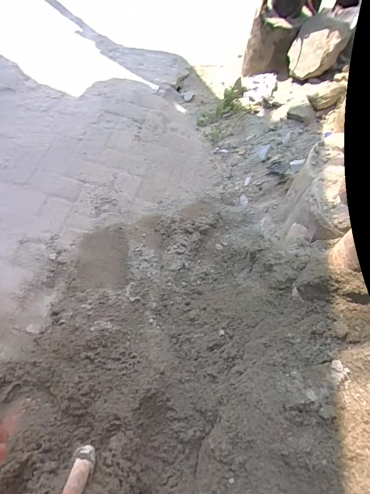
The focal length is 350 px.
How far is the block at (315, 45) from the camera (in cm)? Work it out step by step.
Opposite edges: (334, 16), (296, 79)
Actual size ≈ 29.4 cm
Apparent size = √((334 - 296)² + (79 - 16)²) = 74 px
Distance = focal length · actual size / apparent size = 350 · 29.4 / 74 = 139.1 cm
